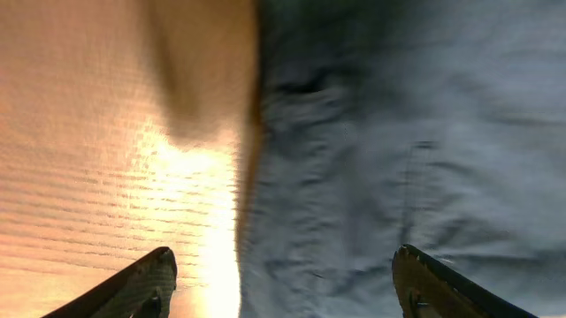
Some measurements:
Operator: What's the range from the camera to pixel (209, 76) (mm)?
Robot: Approximately 134 millimeters
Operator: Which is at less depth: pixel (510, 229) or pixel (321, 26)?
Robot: Pixel (321, 26)
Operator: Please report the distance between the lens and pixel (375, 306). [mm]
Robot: Approximately 217 millimeters
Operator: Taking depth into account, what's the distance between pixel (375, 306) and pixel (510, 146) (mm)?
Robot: Approximately 148 millimeters
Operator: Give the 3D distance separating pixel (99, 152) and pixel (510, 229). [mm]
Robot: Approximately 284 millimeters
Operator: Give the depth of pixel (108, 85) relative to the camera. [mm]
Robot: Approximately 127 millimeters
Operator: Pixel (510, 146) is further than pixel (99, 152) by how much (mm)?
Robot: Approximately 52 millimeters
